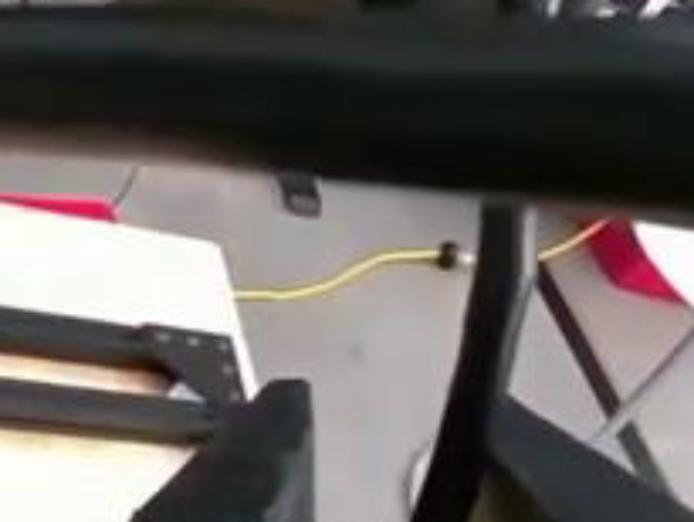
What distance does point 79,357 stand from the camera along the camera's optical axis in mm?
643

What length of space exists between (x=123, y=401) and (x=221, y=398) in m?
0.06

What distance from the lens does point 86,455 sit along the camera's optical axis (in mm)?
601

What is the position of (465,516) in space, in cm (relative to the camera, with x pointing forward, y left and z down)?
(9.8, -1.0, 2.3)

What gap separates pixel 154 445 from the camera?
63.1cm

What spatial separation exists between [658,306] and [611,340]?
11.77 inches

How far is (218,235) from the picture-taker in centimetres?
222.7

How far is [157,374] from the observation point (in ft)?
2.18

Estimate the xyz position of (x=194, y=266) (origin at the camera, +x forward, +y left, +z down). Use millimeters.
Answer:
(762, 107, 3)

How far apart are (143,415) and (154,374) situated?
0.129ft

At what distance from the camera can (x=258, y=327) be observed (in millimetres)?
2079

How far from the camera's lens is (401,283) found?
240.9 cm

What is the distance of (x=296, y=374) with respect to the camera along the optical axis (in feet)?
6.66

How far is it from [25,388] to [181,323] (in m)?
0.13

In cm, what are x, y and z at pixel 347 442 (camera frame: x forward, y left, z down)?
(196.9, 0.3, 32.2)

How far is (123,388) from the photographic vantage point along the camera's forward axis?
2.122 feet
